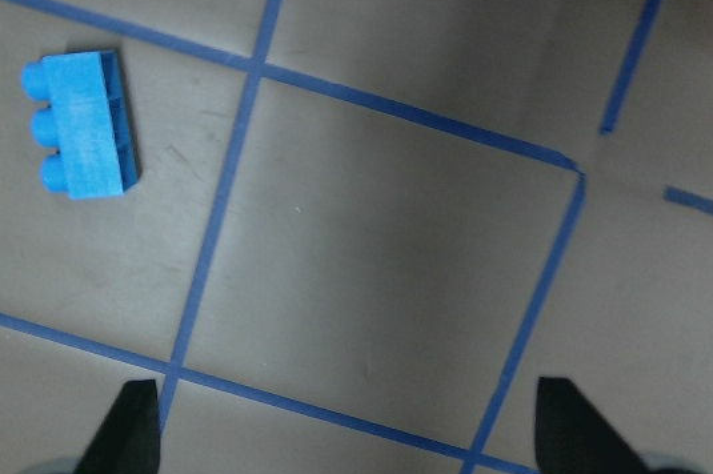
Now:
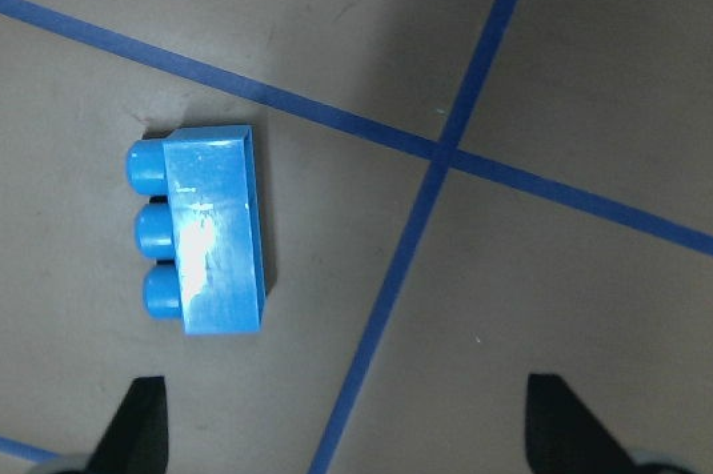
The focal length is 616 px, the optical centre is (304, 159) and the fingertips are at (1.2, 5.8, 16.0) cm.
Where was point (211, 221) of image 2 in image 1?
[81, 116]
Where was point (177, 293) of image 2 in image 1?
[63, 170]
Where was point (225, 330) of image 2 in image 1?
[98, 195]
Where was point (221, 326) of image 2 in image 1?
[95, 192]
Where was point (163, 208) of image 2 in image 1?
[50, 110]
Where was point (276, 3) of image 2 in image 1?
out of view
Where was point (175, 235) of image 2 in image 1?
[57, 127]
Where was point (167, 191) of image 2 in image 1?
[49, 95]
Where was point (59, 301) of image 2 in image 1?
out of view
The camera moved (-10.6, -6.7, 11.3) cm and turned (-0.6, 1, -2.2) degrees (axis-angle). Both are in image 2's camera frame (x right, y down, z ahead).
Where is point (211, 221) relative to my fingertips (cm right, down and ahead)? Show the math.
Same point in image 1: (81, 116)
Lens distortion: small
Corrected for the turn = (81, 116) rotated by (0.6, -1, 2.2) degrees = (71, 100)
Parallax in x = 71 - 211 = -140 px
Pixels from centre = 71 - 304 = -233 px
Depth = (focal length * move right - pixels from centre * move ahead) / parallax = (616 * (-10.6) - (-233) * 11.3) / (-140) = (-6529.6 - (-2632.9)) / (-140) = -3896.7 / (-140) = 27.8 cm
Right of the camera = (x - centre x) * depth / focal length = (211 - 304) * 27.8 / 616 = -4.2 cm
Down from the camera = (y - centre y) * depth / focal length = (221 - 159) * 27.8 / 616 = 2.8 cm
Offset = (right, down, depth) - fingertips = (-4.2, 2.8, 27.8) - (1.2, 5.8, 16.0) = (-5.4, -3.0, 11.8) cm
Would the fingertips close on that exact spot? no
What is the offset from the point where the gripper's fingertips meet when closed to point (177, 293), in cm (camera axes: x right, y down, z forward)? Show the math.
Same point in image 1: (63, 170)
Lens distortion: small
Corrected for the turn = (63, 170) rotated by (0.6, -1, 2.2) degrees = (50, 154)
Parallax in y = 154 - 293 = -139 px
Pixels from centre = 154 - 159 = -5 px
Depth = (focal length * move down - pixels from centre * move ahead) / parallax = (616 * (-6.7) - (-5) * 11.3) / (-139) = (-4127.2 - (-56.5)) / (-139) = -4070.7 / (-139) = 29.3 cm
Right of the camera = (x - centre x) * depth / focal length = (177 - 304) * 29.3 / 616 = -6.0 cm
Down from the camera = (y - centre y) * depth / focal length = (293 - 159) * 29.3 / 616 = 6.4 cm
Offset = (right, down, depth) - fingertips = (-6.0, 6.4, 29.3) - (1.2, 5.8, 16.0) = (-7.2, 0.6, 13.3) cm
Would the fingertips close on that exact spot? no
